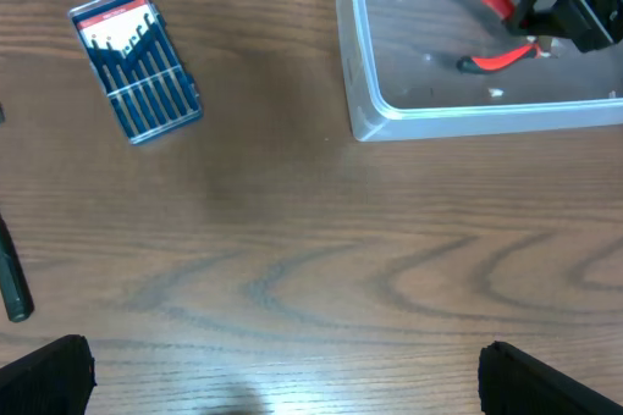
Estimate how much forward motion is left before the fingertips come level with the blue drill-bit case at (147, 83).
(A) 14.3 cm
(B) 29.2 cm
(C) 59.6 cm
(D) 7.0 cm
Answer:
(B)
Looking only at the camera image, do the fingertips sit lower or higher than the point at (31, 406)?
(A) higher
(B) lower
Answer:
(A)
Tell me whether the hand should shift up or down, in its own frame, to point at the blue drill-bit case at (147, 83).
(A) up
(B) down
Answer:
(A)
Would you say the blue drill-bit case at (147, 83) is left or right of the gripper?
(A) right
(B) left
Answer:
(B)
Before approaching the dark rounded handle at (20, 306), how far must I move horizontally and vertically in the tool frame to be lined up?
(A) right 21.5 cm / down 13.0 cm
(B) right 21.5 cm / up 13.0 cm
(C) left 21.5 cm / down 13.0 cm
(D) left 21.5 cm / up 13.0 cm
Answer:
(C)
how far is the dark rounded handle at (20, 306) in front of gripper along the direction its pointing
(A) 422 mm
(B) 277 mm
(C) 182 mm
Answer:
(C)
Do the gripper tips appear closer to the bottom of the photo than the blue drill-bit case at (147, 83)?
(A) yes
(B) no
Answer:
(A)
